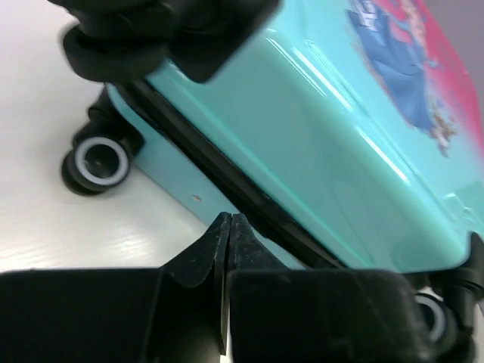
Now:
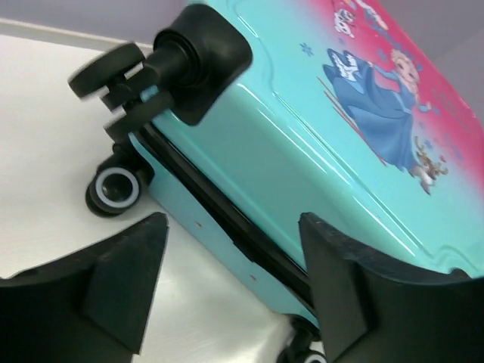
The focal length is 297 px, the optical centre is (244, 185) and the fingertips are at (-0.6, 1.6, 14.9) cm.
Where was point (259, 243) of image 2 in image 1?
[272, 216]
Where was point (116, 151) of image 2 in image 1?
[94, 116]
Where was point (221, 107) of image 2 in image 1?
[243, 58]
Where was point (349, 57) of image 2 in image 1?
[368, 2]
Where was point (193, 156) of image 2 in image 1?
[199, 121]
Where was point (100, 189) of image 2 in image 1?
[82, 163]
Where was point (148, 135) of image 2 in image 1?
[140, 95]
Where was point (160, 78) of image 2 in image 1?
[177, 15]
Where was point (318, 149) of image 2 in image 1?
[354, 111]
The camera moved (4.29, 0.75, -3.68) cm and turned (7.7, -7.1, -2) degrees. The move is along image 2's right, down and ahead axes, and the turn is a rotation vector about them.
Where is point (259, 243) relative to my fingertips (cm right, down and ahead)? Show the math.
Match in image 1: (272, 216)
Lens distortion: small
Corrected for the turn = (272, 216) rotated by (-7.7, 7.1, 2) degrees = (309, 260)
Shift in x = 309 - 259 = 50 px
Pixels from centre = 309 - 244 = 65 px
Depth = (focal length * move right - pixels from centre * move ahead) / shift = (297 * 4.29 - 65 * (-3.68)) / 50 = (1274.13 - (-239.2)) / 50 = 1513.33 / 50 = 30.3 cm
Right of the camera = (x - centre x) * depth / focal length = (259 - 244) * 30.3 / 297 = 1.5 cm
Down from the camera = (y - centre y) * depth / focal length = (243 - 185) * 30.3 / 297 = 5.9 cm
Offset = (right, down, depth) - fingertips = (1.5, 5.9, 30.3) - (-0.6, 1.6, 14.9) = (2.1, 4.3, 15.4) cm
Between the fingers? no
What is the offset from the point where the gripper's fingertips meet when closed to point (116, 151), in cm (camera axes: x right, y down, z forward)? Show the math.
Match in image 1: (94, 116)
Lens distortion: small
Corrected for the turn = (94, 116) rotated by (-7.7, 7.1, 2) degrees = (142, 155)
Shift in x = 142 - 116 = 26 px
Pixels from centre = 142 - 244 = -102 px
Depth = (focal length * move right - pixels from centre * move ahead) / shift = (297 * 4.29 - (-102) * (-3.68)) / 26 = (1274.13 - 375.36) / 26 = 898.77 / 26 = 34.6 cm
Right of the camera = (x - centre x) * depth / focal length = (116 - 244) * 34.6 / 297 = -14.9 cm
Down from the camera = (y - centre y) * depth / focal length = (151 - 185) * 34.6 / 297 = -4.0 cm
Offset = (right, down, depth) - fingertips = (-14.9, -4.0, 34.6) - (-0.6, 1.6, 14.9) = (-14.3, -5.6, 19.7) cm
Between the fingers? no
